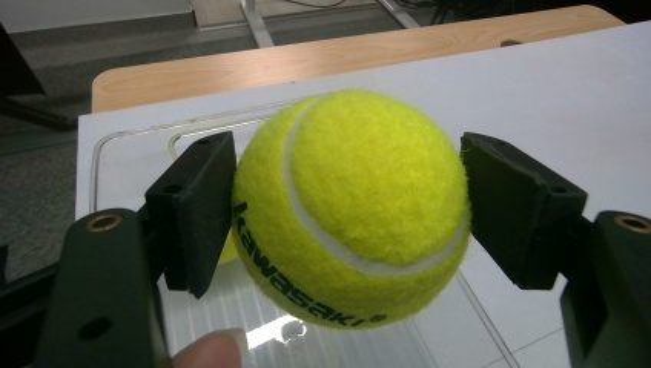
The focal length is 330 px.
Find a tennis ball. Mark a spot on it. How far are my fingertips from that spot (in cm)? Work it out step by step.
Where the fingertips would meet: pixel (340, 169), depth ≈ 10.8 cm
Tennis ball: pixel (350, 209), depth ≈ 7.7 cm
Forward = object depth - fingertip depth = 7.7 - 10.8 = -3.1 cm
Right of the fingertips ≈ 0.1 cm
Down from the fingertips ≈ 1.0 cm
Straight-line distance = √(forward² + right² + down²) = √((-3.1)² + 0.1² + 1.0²) = 3.3 cm
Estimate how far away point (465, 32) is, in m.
0.493
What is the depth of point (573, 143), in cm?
33.7
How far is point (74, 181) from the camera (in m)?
1.035
